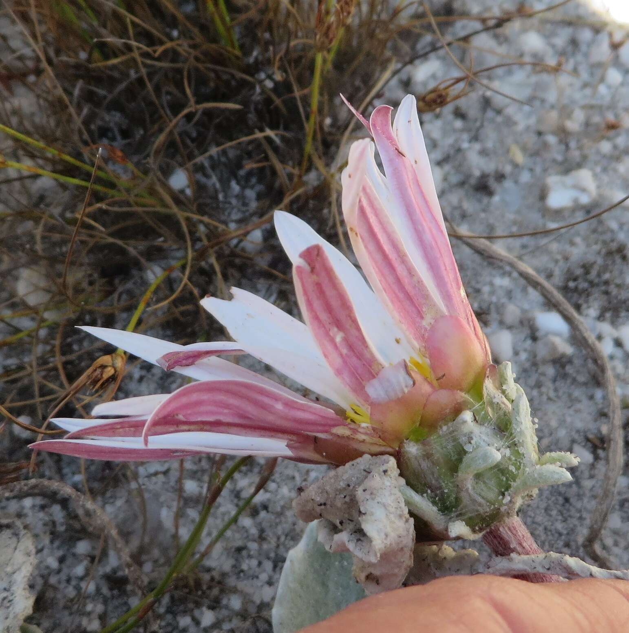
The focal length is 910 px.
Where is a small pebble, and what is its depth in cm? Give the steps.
Position in the image: (570, 190)
Edges: (545, 198), (594, 181)
Span in the image = √((594 − 545)² + (198 − 181)²) = 52 px
Physical span ≈ 1.0 cm
Depth = focal length × physical span ÷ span in the image = 910 × 1.0 ÷ 52 = 17.5 cm
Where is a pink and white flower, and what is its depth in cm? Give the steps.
Position in the image: (338, 338)
Edges: (79, 455), (449, 243)
Span in the image = √((449 − 79)² + (455 − 243)²) = 426 px
Physical span ≈ 5.3 cm
Depth = focal length × physical span ÷ span in the image = 910 × 5.3 ÷ 426 = 11.3 cm
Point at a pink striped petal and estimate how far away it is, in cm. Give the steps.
Position in the image: (183, 445)
Edges: (36, 445), (285, 445)
Span in the image = 285 − 36 = 249 px
Physical span ≈ 3.0 cm
Depth = focal length × physical span ÷ span in the image = 910 × 3.0 ÷ 249 = 11.0 cm
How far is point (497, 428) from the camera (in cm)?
10.7
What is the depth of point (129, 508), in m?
0.163
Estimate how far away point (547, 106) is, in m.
0.187
